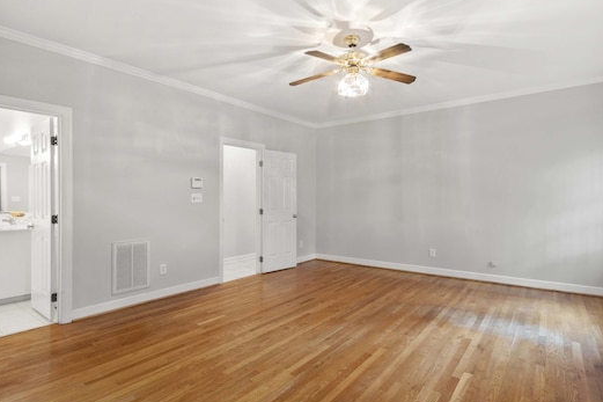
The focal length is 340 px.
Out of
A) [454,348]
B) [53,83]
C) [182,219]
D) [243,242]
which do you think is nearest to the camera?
[454,348]

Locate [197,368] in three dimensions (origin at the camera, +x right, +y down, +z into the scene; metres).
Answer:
(-0.81, 1.31, 2.64)

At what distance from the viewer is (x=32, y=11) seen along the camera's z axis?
118 inches

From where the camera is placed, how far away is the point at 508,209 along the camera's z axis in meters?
5.15

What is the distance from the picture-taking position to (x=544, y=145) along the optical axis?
487 cm

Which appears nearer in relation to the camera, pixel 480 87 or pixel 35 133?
pixel 35 133

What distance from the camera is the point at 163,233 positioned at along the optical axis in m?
4.58

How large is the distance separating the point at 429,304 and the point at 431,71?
2928mm

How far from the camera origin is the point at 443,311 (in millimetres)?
3977

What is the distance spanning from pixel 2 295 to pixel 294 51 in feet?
15.1

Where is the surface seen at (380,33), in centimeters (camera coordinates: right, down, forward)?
(76, -161, 331)

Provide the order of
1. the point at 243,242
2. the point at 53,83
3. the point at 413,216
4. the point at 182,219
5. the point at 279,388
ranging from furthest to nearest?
the point at 243,242 → the point at 413,216 → the point at 182,219 → the point at 53,83 → the point at 279,388

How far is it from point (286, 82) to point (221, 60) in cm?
105

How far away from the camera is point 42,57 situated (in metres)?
3.55

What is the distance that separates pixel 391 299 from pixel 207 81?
383cm

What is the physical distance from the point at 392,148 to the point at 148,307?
475 centimetres

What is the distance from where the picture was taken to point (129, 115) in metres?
4.24

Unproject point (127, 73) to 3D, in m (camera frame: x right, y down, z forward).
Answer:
(-2.10, -1.54, 4.22)

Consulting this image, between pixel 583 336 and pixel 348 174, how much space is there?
4520 millimetres

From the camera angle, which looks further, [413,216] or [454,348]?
[413,216]

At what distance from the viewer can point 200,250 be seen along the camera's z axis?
5.03 metres

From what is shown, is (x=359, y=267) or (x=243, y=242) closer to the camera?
(x=359, y=267)

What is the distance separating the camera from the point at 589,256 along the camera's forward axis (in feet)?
14.9
